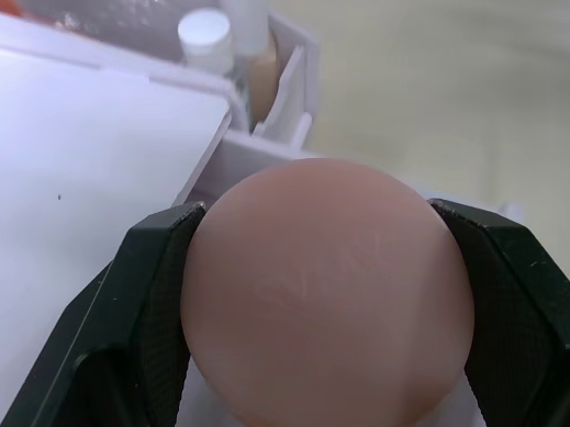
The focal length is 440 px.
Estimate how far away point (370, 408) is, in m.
0.07
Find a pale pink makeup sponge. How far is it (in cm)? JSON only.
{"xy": [327, 305], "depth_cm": 7.1}
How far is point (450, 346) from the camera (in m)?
0.07
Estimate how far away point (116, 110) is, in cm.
15.4
